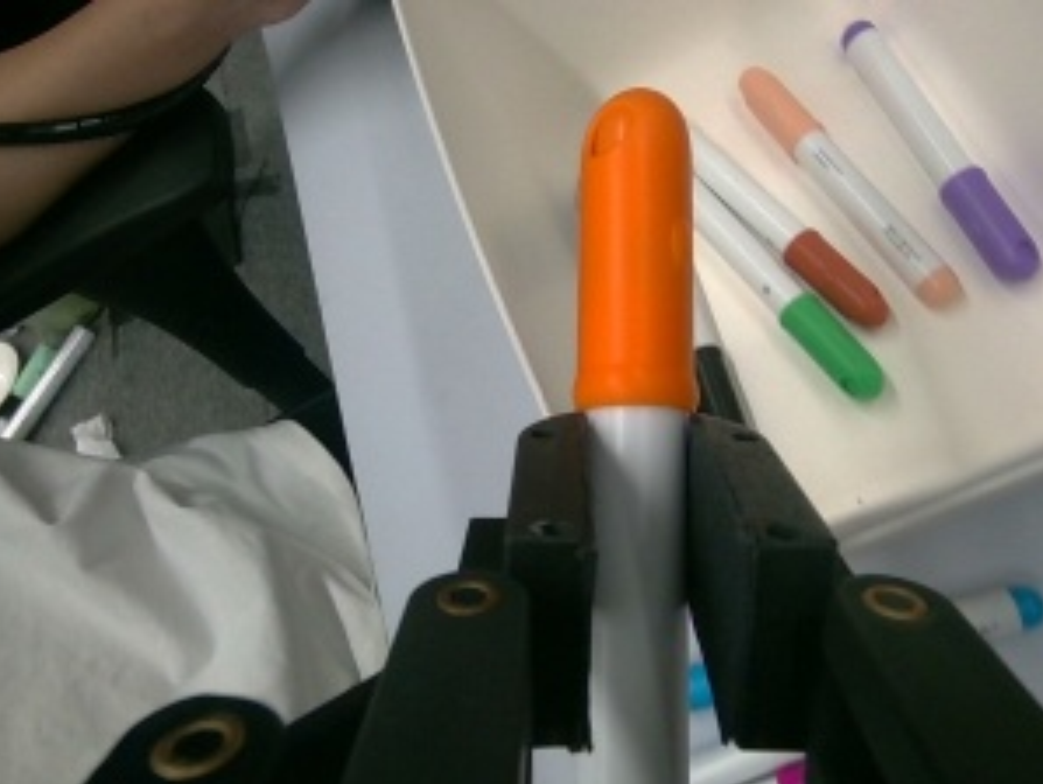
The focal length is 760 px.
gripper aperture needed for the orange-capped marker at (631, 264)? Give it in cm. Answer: 1.6
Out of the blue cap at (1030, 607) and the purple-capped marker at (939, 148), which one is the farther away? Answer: purple-capped marker
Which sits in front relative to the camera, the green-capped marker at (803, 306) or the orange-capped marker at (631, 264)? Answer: orange-capped marker
